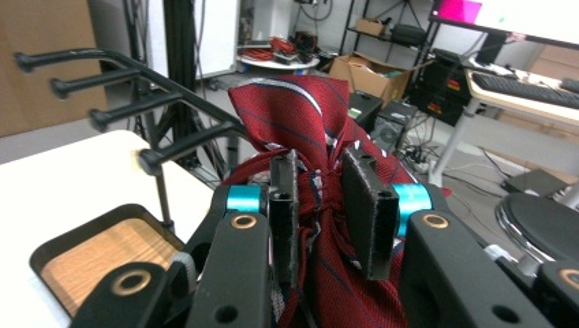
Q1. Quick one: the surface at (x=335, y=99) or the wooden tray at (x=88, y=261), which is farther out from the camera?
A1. the wooden tray at (x=88, y=261)

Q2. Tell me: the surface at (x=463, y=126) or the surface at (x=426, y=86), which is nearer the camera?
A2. the surface at (x=463, y=126)

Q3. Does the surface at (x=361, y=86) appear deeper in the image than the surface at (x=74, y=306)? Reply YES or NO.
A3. YES

